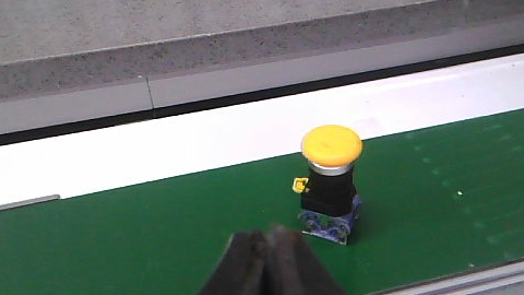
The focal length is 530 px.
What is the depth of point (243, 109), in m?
0.624
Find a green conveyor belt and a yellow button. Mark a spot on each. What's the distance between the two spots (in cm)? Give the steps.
Green conveyor belt: pixel (57, 285), depth ~ 34.7 cm
Yellow button: pixel (331, 145), depth ~ 32.1 cm
Gap across the image ~ 19.6 cm
Depth gap = 34.7 - 32.1 = 2.6 cm
Total distance = sqrt(gap across the image**2 + depth gap**2) = sqrt(19.6**2 + 2.6**2) = 19.8 cm
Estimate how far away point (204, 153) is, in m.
0.562
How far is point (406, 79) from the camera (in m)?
0.659
